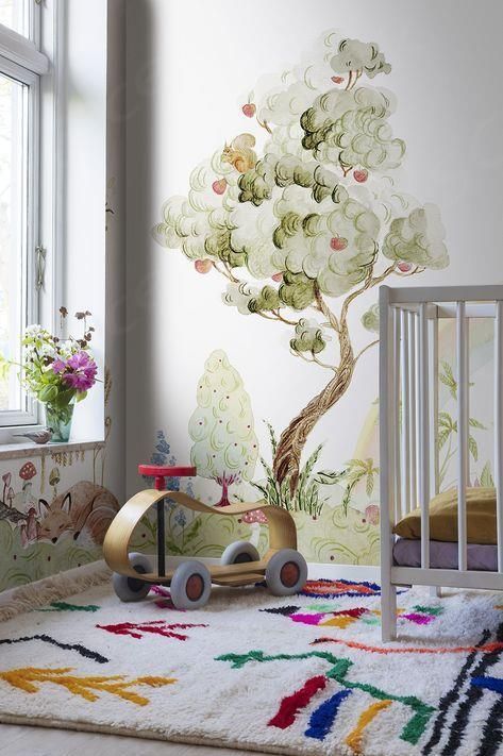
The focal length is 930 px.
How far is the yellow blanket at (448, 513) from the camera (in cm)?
207.0
